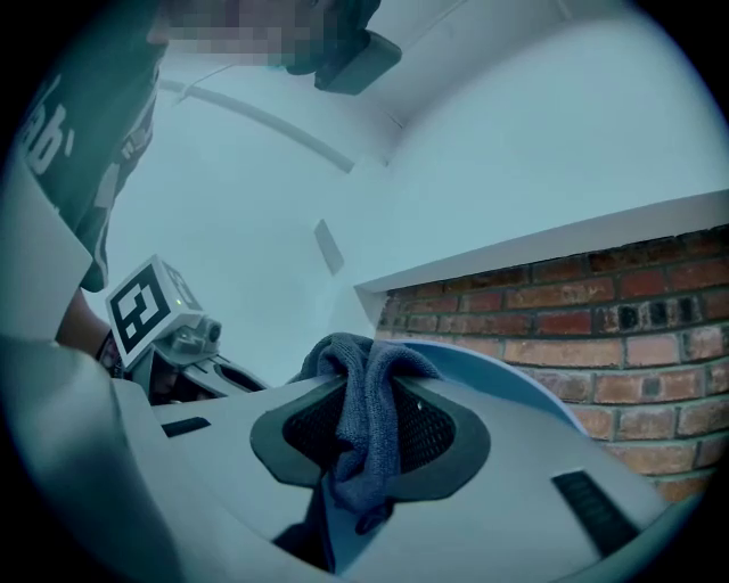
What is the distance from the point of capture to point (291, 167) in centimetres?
74.2

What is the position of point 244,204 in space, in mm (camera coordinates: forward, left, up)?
(625, 556, 380)

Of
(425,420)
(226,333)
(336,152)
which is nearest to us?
(425,420)

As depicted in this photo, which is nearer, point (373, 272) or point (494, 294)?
point (494, 294)

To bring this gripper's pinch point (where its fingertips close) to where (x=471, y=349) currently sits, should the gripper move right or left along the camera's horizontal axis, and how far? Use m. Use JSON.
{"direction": "right", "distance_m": 0.249}

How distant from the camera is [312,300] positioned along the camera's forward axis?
0.658 metres

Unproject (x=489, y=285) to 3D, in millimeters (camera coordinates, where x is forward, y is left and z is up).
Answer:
(383, -303, 10)

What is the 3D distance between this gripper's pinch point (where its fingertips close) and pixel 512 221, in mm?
329

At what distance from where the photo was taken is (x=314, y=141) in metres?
0.815

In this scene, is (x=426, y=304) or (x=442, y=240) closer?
(x=442, y=240)

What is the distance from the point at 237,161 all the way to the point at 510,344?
4.235ft

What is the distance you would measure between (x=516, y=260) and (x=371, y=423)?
373mm

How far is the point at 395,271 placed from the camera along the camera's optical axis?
477 millimetres

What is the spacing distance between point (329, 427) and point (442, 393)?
0.061 m

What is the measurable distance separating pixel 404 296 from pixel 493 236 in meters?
0.410

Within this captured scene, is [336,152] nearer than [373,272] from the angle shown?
No

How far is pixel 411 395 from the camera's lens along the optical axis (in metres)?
0.076

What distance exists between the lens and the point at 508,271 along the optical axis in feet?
1.144

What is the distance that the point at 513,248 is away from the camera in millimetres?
252

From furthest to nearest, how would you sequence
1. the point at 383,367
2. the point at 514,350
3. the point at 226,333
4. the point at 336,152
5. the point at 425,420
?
the point at 336,152, the point at 226,333, the point at 514,350, the point at 383,367, the point at 425,420

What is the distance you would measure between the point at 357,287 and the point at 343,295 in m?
0.064

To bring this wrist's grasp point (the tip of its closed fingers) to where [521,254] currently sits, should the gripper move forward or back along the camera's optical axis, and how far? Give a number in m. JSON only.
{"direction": "forward", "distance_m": 0.149}

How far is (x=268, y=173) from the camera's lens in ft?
2.259

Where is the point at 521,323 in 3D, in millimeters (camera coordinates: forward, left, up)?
(288, -319, -73)

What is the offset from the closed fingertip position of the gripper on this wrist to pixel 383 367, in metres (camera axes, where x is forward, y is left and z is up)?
(-0.013, -0.015, 0.009)

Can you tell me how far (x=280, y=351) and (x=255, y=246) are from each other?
42.7 cm

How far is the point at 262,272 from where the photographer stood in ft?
1.997
